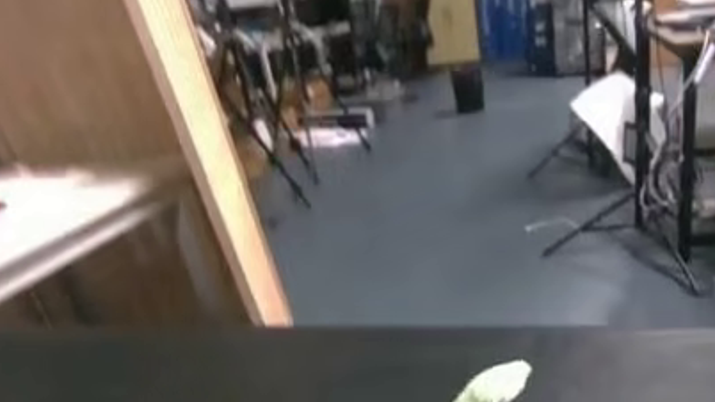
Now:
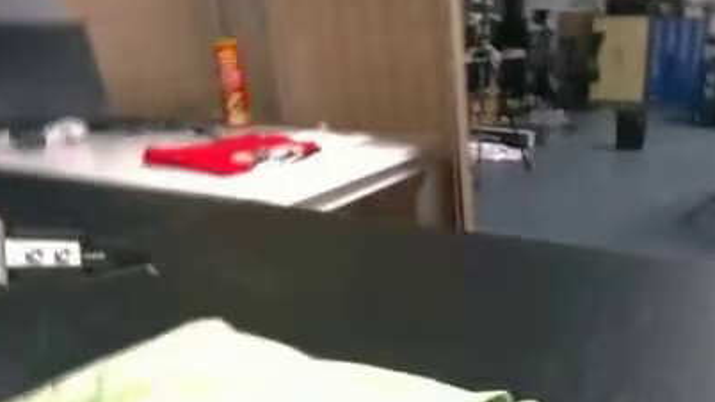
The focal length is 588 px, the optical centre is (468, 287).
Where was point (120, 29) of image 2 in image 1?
out of view
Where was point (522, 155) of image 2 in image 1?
[360, 137]
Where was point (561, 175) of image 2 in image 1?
[402, 151]
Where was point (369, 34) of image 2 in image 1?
[80, 38]
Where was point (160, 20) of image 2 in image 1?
out of view
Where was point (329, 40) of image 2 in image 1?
[30, 51]
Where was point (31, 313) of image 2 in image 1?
out of view
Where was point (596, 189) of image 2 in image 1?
[439, 160]
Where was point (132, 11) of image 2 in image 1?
out of view
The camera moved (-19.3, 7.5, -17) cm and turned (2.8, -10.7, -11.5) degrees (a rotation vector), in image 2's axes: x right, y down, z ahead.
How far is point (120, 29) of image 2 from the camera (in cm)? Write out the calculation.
In image 1: out of view, so can't triangulate
Depth by eye ≈ 169.5 cm
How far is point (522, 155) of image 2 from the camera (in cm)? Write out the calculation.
In image 1: (360, 137)
Lens distortion: small
Corrected for the turn = (360, 137) rotated by (-2.8, 10.7, 11.5) degrees = (499, 162)
Shift in x = 499 − 522 = -23 px
Pixels from centre = 499 − 468 = 31 px
Depth = (focal length × move right − pixels from centre × move ahead) / shift = (588 × (-19.3) − 31 × (-17)) / (-23) = (-11348.4 − (-527)) / (-23) = -10821.4 / (-23) = 470.5 cm
